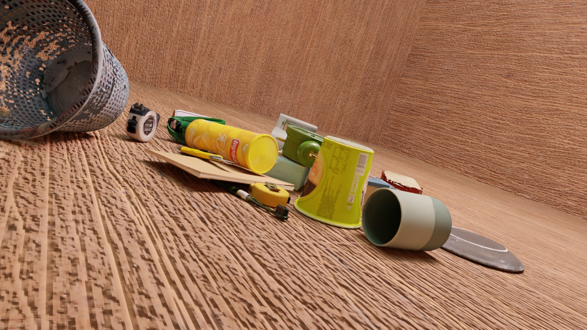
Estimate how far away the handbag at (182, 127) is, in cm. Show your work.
Opposite edges: (167, 124), (225, 124)
Real size across the line of sight: about 13.3 cm
Apparent size = 225 - 167 = 58 px
Focal length: about 420 px
Distance from the camera = focal length * real size / apparent size = 420 * 13.3 / 58 = 96.3 cm
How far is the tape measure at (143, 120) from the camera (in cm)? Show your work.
Opposite edges: (147, 107), (136, 140)
Real size across the line of sight: about 6.7 cm
Apparent size = sqrt((147 - 136)^2 + (140 - 107)^2) = 35 px
Distance from the camera = focal length * real size / apparent size = 420 * 6.7 / 35 = 80.4 cm
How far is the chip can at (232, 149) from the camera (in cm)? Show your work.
Opposite edges: (188, 125), (277, 159)
Real size across the line of sight: about 18.3 cm
Apparent size = sqrt((277 - 188)^2 + (159 - 125)^2) = 95 px
Distance from the camera = focal length * real size / apparent size = 420 * 18.3 / 95 = 80.9 cm
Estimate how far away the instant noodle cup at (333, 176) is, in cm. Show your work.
Opposite edges: (347, 140), (325, 223)
Real size across the line of sight: about 13.6 cm
Apparent size = sqrt((347 - 325)^2 + (223 - 140)^2) = 86 px
Distance from the camera = focal length * real size / apparent size = 420 * 13.6 / 86 = 66.4 cm
